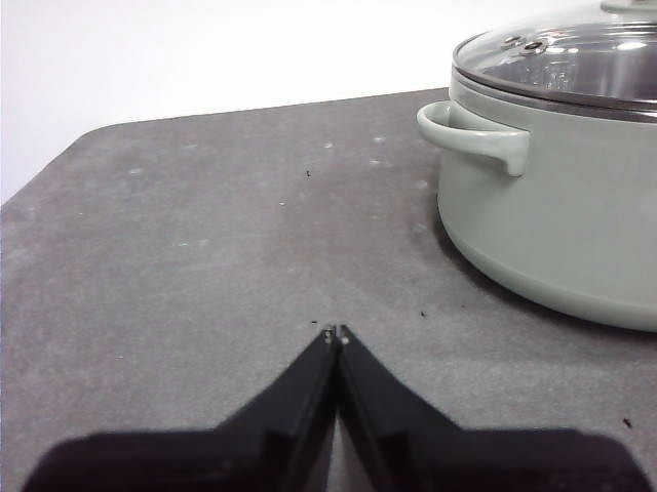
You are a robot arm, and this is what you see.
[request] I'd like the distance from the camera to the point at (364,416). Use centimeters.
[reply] 8.3 cm or so.
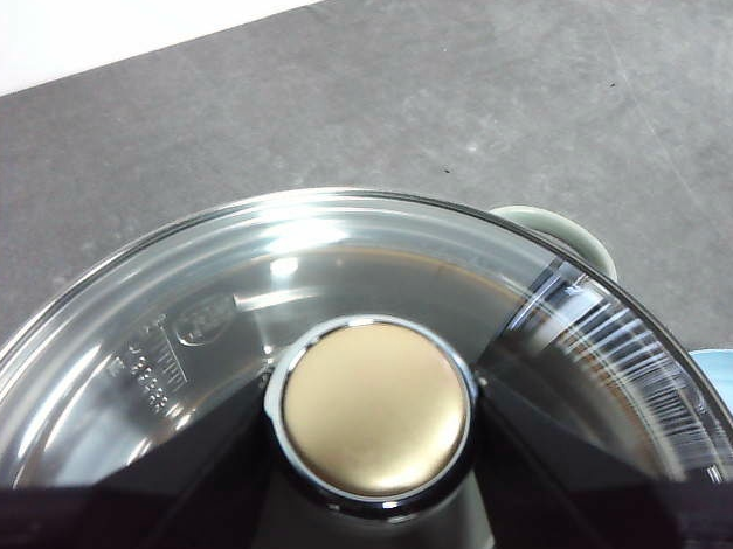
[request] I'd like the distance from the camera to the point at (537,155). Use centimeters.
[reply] 45.4 cm or so.
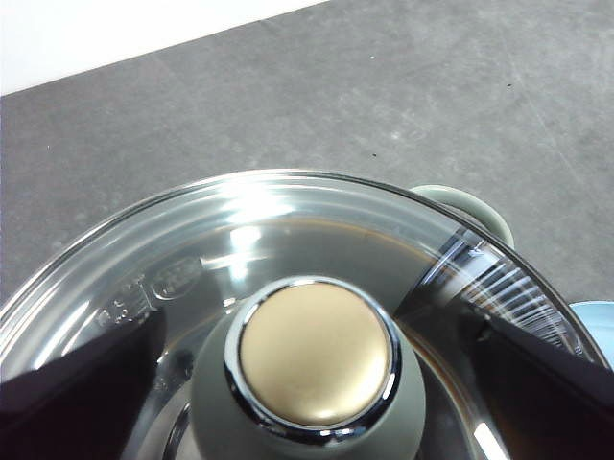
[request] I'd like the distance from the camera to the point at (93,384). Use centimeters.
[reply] 9.4 cm or so.
